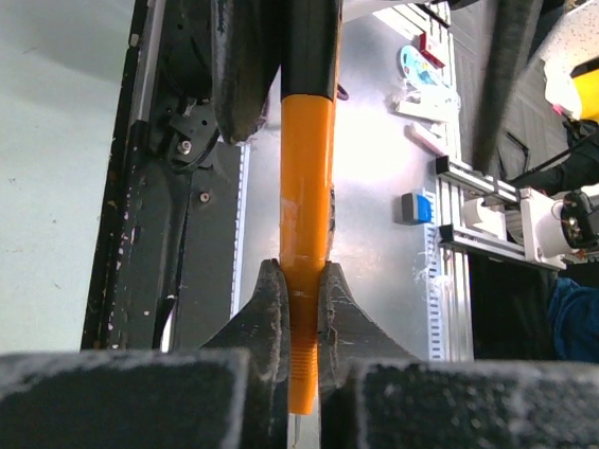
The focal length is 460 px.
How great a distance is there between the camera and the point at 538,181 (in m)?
2.21

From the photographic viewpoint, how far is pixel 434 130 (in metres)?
0.79

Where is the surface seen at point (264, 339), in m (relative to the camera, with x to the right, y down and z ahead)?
(-0.006, 0.021, 0.084)

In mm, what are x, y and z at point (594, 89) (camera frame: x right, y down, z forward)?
(2355, -1079, 3510)

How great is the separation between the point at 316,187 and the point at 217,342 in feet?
0.20

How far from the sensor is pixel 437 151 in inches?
30.47

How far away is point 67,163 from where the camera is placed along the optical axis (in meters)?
0.40

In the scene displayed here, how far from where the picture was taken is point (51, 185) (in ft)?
1.29

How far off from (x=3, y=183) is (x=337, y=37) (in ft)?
1.14

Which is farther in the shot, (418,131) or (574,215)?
(574,215)

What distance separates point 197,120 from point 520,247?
69.2 cm

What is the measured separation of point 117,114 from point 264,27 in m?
0.37

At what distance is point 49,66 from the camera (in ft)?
1.34

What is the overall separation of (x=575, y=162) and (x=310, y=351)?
2.38 m

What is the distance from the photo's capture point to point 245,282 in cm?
49.2

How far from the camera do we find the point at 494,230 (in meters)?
0.85

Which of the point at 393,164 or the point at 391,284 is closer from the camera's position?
the point at 391,284

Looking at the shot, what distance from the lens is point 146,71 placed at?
46.4 centimetres

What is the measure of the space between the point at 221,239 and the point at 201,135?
4.39 inches

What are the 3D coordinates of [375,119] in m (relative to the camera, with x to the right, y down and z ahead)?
(0.118, -0.163, 0.696)

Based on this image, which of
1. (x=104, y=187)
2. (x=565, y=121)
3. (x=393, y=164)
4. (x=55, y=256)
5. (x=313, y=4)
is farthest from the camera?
(x=565, y=121)

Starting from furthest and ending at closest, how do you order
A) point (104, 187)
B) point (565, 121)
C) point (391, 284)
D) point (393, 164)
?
point (565, 121) > point (393, 164) > point (391, 284) > point (104, 187)

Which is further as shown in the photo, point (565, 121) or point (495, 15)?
point (565, 121)
